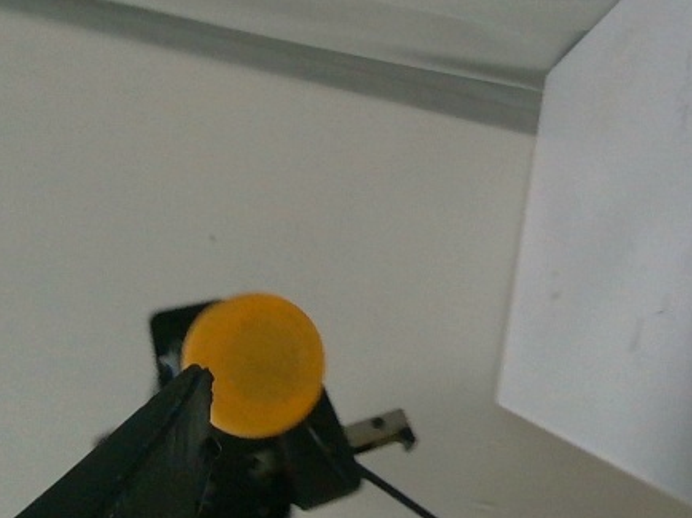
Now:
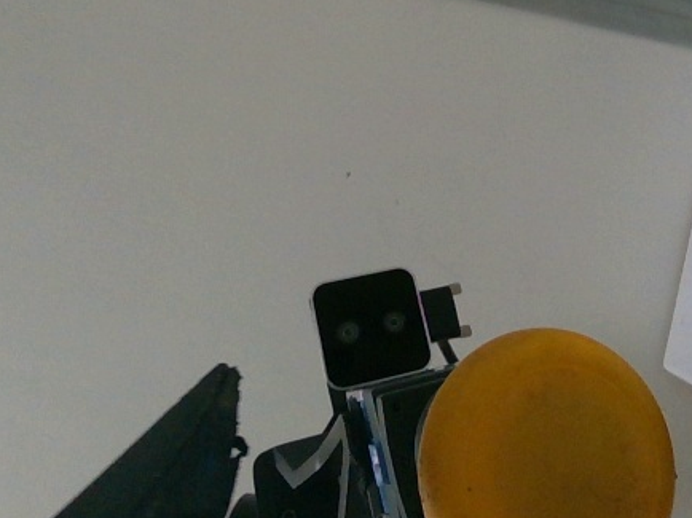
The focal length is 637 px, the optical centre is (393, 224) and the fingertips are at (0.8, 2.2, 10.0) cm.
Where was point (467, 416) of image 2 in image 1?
[207, 333]
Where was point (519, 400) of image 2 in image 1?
[236, 325]
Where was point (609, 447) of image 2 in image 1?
[285, 349]
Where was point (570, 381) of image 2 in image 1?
[264, 316]
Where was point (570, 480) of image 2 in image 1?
[261, 364]
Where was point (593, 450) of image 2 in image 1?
[275, 351]
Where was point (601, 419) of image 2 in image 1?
[281, 336]
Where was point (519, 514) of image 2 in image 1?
[234, 381]
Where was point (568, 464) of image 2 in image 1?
[260, 357]
